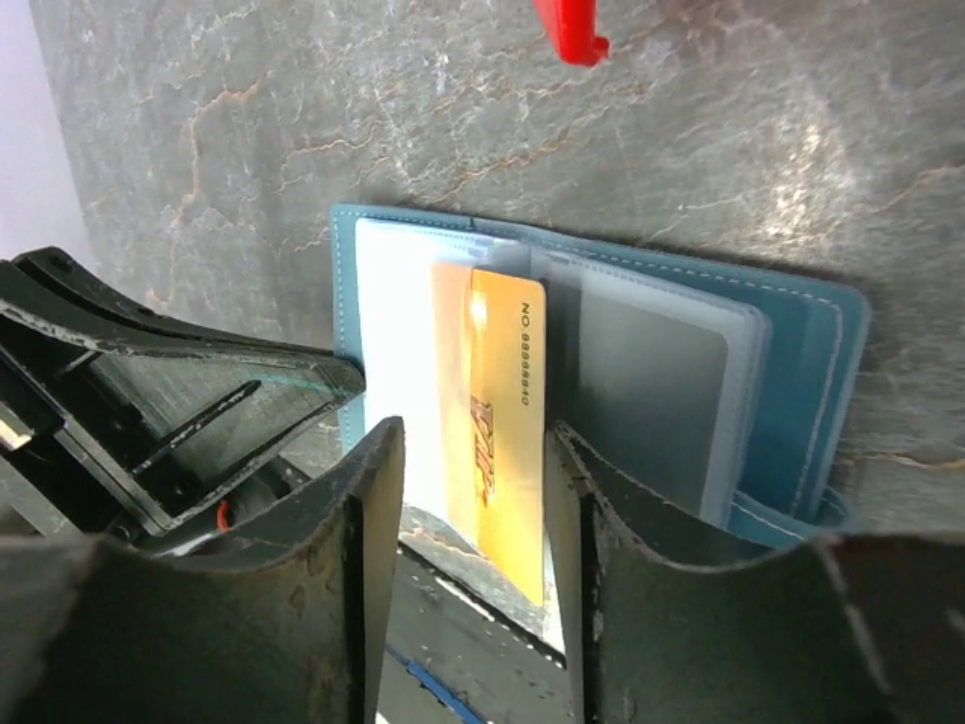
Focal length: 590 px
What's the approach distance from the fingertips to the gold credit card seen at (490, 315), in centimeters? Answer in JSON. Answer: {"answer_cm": 2.4}
